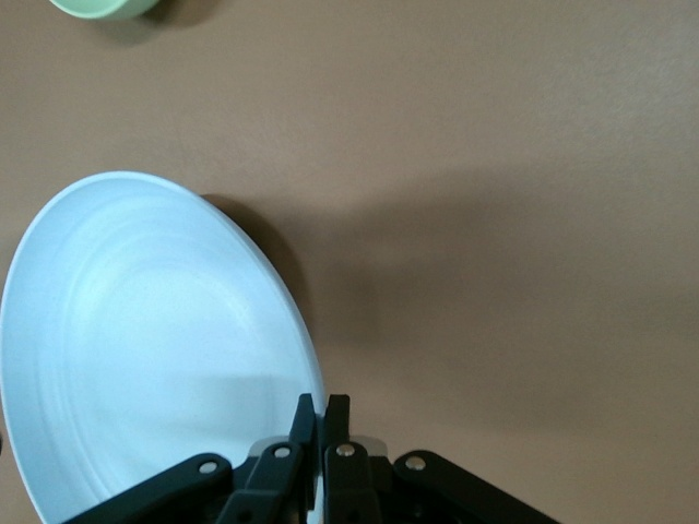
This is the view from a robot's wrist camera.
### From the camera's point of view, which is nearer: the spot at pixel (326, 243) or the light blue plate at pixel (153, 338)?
Pretty sure it's the light blue plate at pixel (153, 338).

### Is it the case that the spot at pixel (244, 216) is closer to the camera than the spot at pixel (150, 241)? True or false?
False.

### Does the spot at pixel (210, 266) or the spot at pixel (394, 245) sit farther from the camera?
The more distant is the spot at pixel (394, 245).

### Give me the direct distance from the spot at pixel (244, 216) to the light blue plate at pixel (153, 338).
I get 7.6 inches.

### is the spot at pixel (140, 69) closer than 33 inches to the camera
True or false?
True.

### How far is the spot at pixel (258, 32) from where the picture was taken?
The spot at pixel (258, 32) sits about 13.1 inches away.

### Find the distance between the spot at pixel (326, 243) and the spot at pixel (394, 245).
I get 2.3 inches.

